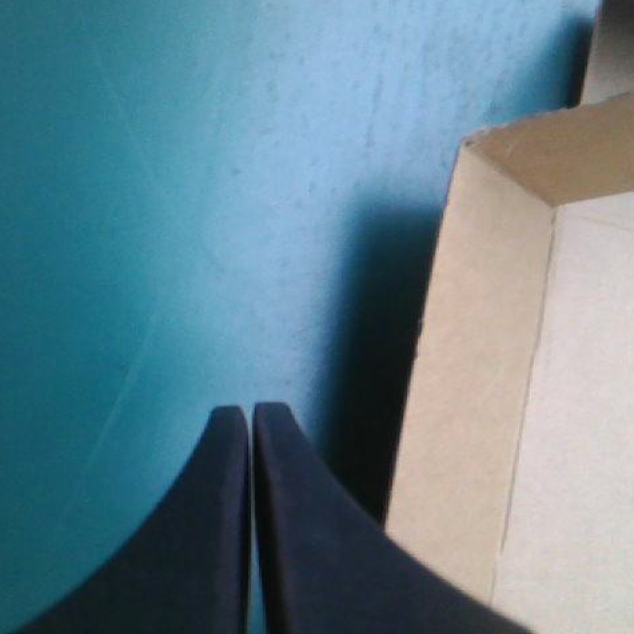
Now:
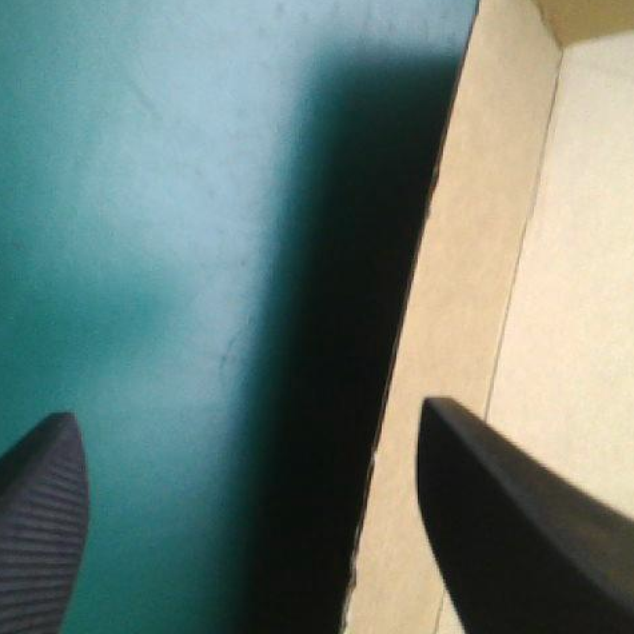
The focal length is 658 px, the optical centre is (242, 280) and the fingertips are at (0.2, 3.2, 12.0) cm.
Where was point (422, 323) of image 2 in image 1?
[420, 439]
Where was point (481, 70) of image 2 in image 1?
[458, 241]
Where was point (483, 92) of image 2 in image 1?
[465, 257]
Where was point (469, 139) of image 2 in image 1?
[454, 294]
